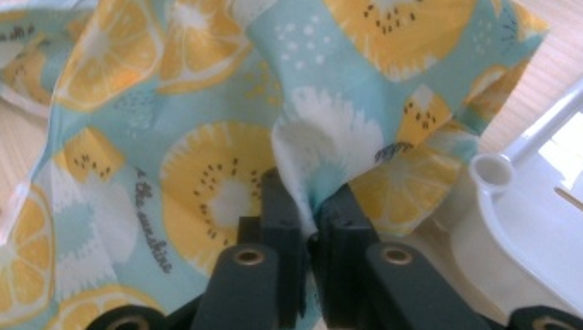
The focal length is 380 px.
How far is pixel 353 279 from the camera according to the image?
0.256 ft

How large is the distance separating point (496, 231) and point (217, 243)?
90 millimetres

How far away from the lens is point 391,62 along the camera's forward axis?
93mm

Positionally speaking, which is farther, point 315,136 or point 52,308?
point 52,308

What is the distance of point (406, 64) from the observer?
3.70 inches

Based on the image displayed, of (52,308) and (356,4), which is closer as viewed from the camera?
(356,4)

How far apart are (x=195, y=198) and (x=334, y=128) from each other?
0.050m

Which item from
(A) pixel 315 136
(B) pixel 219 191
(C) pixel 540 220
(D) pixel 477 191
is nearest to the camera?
(A) pixel 315 136

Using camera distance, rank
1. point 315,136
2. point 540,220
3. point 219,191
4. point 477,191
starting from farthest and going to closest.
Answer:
point 540,220
point 477,191
point 219,191
point 315,136

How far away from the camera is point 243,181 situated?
105 mm

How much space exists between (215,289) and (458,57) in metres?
0.080

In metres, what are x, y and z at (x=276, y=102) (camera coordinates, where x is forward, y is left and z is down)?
(0.093, 0.004, -0.015)

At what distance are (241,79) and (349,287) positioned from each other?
2.25 inches

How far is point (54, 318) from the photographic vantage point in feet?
0.396

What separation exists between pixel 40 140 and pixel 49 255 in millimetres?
72

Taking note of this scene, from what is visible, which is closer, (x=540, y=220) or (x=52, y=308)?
(x=52, y=308)

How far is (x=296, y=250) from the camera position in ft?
0.250

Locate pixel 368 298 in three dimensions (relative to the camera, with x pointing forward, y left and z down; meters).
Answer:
(0.072, -0.015, 0.025)

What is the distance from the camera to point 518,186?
0.595 feet

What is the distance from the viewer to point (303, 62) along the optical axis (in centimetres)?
8.7

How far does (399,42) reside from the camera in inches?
3.68

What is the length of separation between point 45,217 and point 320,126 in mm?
109

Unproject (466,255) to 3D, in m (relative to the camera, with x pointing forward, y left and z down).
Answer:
(0.146, -0.066, 0.034)
